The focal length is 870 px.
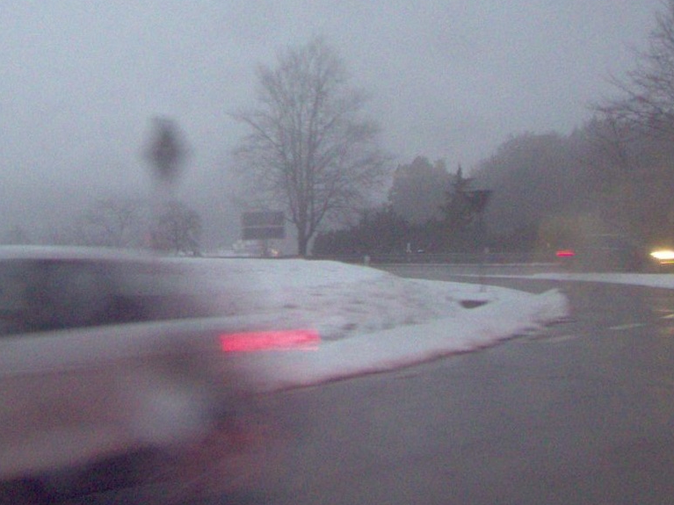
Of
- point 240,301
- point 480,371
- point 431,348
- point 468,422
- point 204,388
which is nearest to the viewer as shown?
point 204,388

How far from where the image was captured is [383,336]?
521 inches

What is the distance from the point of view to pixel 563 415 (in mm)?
8145

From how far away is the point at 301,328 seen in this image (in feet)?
18.2

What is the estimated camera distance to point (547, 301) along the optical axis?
19831 millimetres

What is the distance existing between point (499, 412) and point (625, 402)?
1.44 meters

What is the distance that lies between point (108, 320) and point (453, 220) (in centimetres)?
7409

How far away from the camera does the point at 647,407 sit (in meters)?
8.57

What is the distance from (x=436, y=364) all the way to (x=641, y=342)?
391 cm

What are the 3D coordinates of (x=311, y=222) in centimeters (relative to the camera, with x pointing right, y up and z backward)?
(-207, 211, -6485)

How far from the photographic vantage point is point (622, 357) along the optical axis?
485 inches

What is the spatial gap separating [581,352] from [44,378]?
9839 mm

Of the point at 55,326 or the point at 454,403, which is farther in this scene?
the point at 454,403

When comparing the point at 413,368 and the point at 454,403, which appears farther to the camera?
the point at 413,368

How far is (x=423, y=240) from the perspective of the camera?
254 feet

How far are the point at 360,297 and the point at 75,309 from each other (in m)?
14.4

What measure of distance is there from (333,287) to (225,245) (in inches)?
500

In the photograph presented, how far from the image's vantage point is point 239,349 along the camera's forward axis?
5078 millimetres

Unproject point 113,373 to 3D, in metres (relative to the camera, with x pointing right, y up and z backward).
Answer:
(-1.16, -0.61, -4.38)

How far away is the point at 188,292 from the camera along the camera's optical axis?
4880mm

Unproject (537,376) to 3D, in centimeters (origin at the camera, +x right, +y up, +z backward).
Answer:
(220, -136, -1052)

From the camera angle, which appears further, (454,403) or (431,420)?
(454,403)

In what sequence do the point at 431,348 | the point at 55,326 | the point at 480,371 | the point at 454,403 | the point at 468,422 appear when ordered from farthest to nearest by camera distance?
the point at 431,348, the point at 480,371, the point at 454,403, the point at 468,422, the point at 55,326
